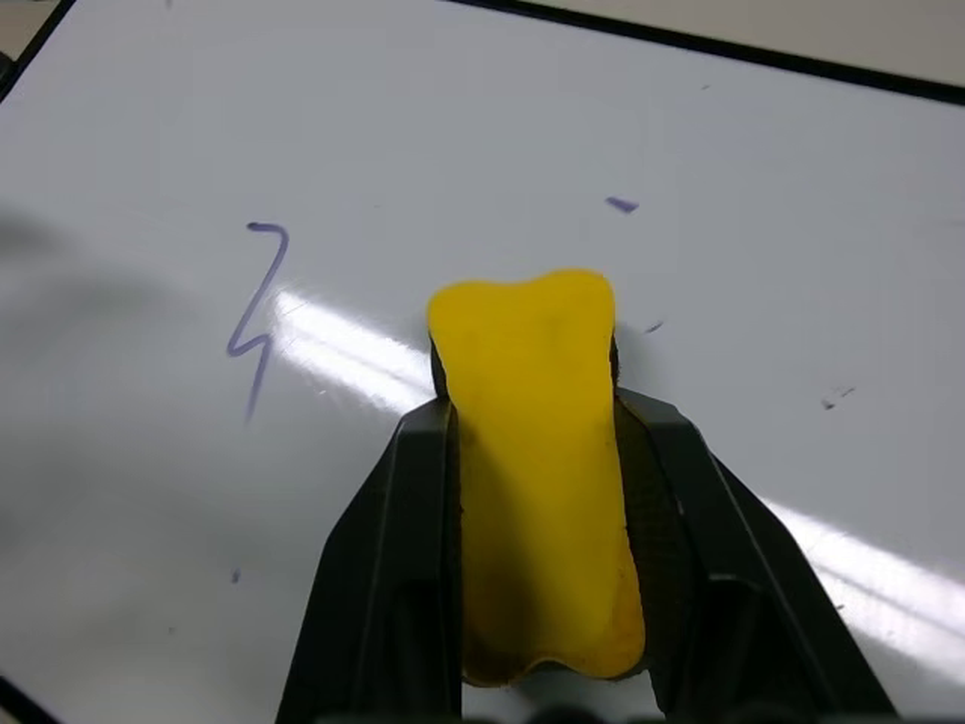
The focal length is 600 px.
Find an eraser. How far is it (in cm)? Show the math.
Pixel: (534, 454)
Opposite edges: (518, 282), (556, 661)
Span in pixels = sqrt((556 - 518)^2 + (661 - 282)^2) = 381 px
Real span ≈ 6.3 cm
Distance from the camera = focal length * real span / span in pixels = 600 * 6.3 / 381 = 9.9 cm
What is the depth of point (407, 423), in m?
0.09
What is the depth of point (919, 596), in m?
0.10
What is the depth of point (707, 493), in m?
0.07
